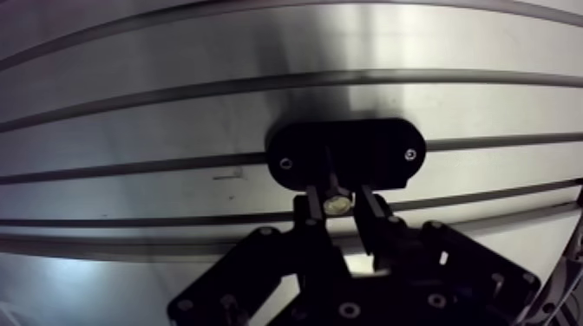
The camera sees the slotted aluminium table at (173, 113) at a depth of 20.3 cm.
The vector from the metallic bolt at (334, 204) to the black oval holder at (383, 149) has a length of 5.4 cm.
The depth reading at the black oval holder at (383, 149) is 20.3 cm.
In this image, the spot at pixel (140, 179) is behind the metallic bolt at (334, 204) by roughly 5.1 cm.
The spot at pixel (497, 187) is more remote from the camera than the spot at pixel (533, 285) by 14.4 cm.
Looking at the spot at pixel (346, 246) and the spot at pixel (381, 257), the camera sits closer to the spot at pixel (381, 257).
